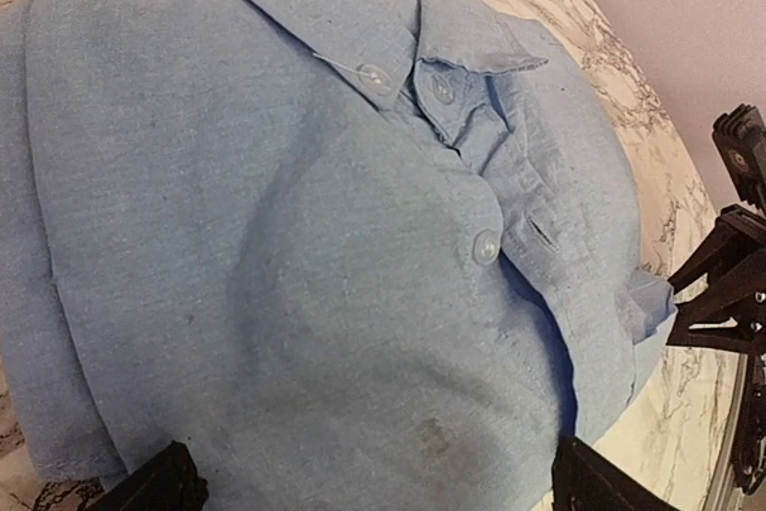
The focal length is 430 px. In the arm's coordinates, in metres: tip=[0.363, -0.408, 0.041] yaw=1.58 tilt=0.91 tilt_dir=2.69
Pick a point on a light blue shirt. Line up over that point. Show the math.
Light blue shirt: at (309, 199)
Where the gripper would land: (351, 464)
Error right in the image: about -0.016 m
Error up in the image: about 0.069 m
Image right, in the arm's axes = (cos(yaw), sin(yaw)) = (cos(1.58), sin(1.58)) = (-0.009, 1.000)
Image up, in the arm's axes = (-sin(yaw), cos(yaw)) = (-1.000, -0.009)
Move = error right * image right + error up * image up = -0.016 * (-0.009, 1.000) + 0.069 * (-1.000, -0.009) = (-0.069, -0.017) m
Target = tip + move = (0.363, -0.408) + (-0.069, -0.017) = (0.294, -0.425) m
Length of the move = sqrt((-0.069)^2 + (-0.017)^2) = 0.071 m
Lined up before the move (within 0.02 m)? 0.071 >= 0.02, so no
